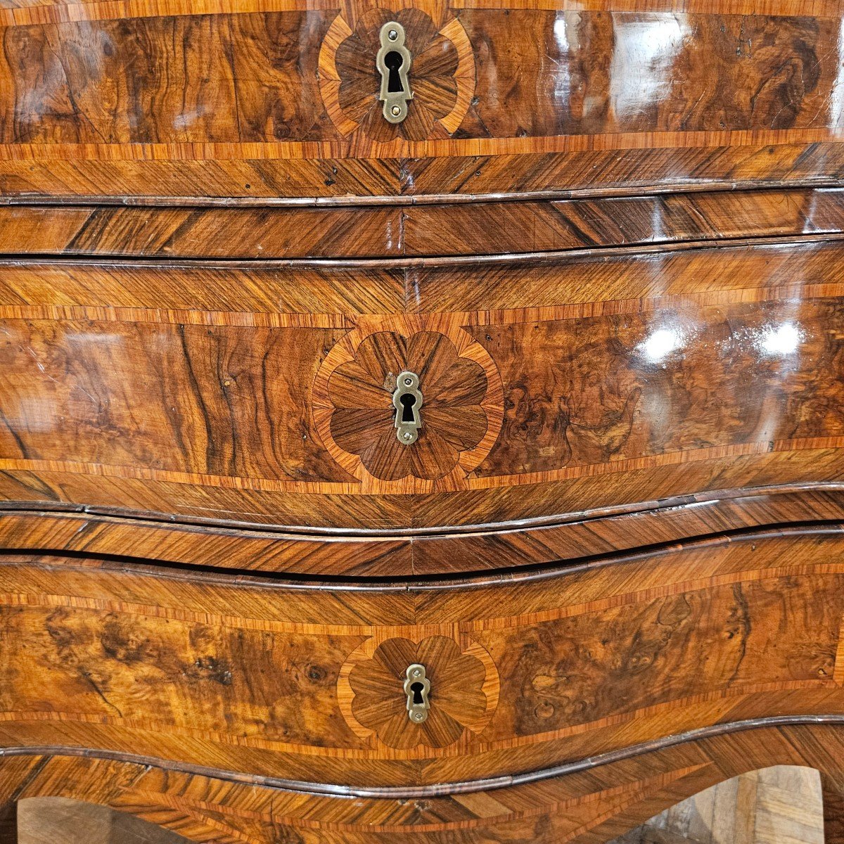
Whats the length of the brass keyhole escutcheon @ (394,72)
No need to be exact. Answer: 0.06m
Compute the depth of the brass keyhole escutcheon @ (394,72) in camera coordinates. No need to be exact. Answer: 0.70m
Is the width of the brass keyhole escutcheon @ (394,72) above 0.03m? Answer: no
